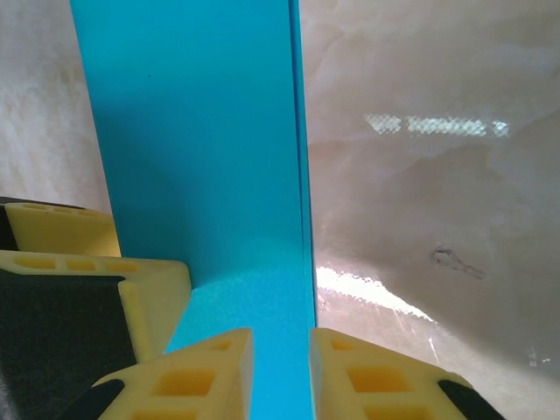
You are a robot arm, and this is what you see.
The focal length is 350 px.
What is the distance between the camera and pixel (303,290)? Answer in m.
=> Approximately 0.122 metres
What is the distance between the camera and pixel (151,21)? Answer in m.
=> Approximately 0.107 metres
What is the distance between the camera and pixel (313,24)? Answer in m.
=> Approximately 0.099 metres
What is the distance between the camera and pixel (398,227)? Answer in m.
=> Approximately 0.099 metres
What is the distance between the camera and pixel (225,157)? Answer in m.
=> Approximately 0.113 metres
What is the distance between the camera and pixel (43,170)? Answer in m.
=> Approximately 0.234 metres
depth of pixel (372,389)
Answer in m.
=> Approximately 0.072 metres
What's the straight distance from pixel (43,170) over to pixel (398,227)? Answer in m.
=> Approximately 0.241 metres
